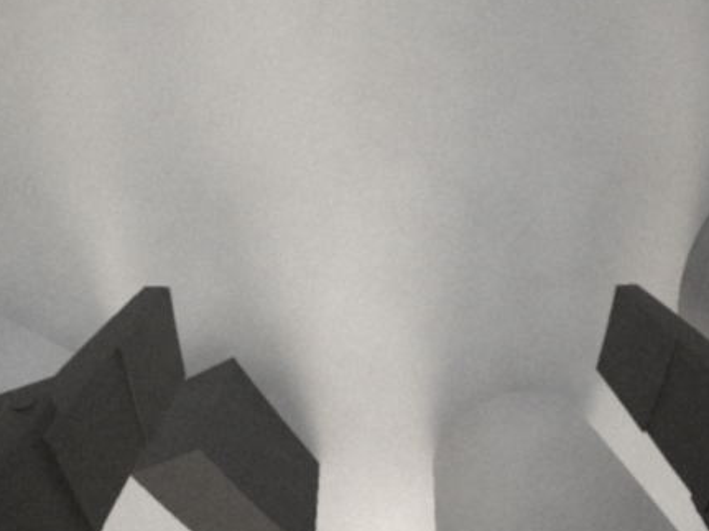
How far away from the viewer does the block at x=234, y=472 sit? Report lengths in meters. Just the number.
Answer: 0.108
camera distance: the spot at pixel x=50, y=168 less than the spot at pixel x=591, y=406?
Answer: Yes
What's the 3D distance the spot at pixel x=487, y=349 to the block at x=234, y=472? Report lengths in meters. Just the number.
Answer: 0.081
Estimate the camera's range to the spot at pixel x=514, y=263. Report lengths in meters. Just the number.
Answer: 0.128
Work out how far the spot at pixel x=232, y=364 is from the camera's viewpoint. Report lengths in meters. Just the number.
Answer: 0.136
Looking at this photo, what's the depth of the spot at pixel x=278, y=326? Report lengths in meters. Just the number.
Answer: 0.135
